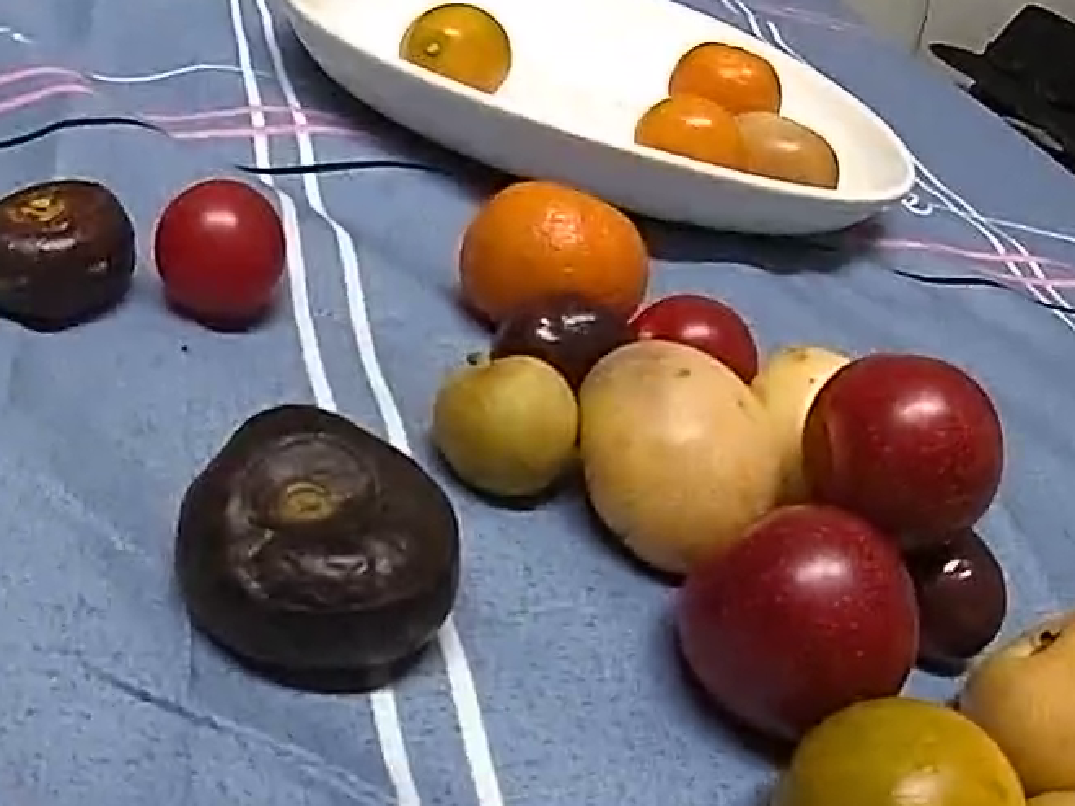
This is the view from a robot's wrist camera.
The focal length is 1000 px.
The white plate at <603, 158> doesn't move. Which way, right or left, does the big dark fruit at <318, 565> need to travel in the image to reach it?
right

Considering only the image's vertical axis, to reach the white plate at <603, 158>, which way does the big dark fruit at <318, 565> need to move?
up

Is the big dark fruit at <318, 565> wider than 8.5 cm in width? True or false?
False.

Which is true of the white plate at <603, 158> compared with the big dark fruit at <318, 565>: it is farther from the camera, or it is closer to the camera?
farther

